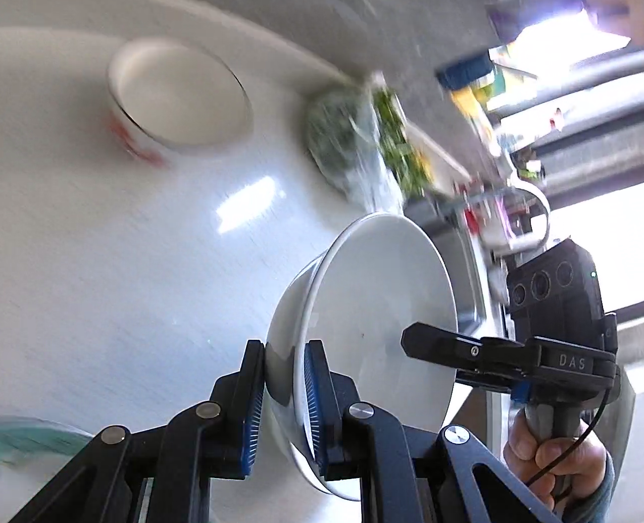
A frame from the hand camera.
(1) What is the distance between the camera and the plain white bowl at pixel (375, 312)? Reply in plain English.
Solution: Maybe 15.9 cm.
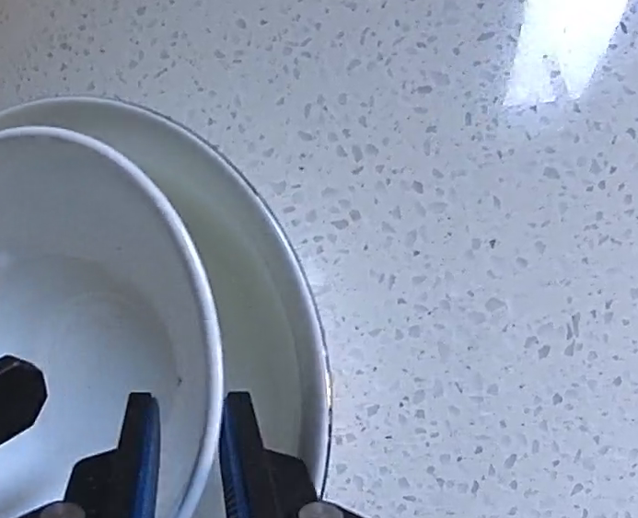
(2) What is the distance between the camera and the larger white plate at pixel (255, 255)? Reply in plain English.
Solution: Maybe 13.9 cm.
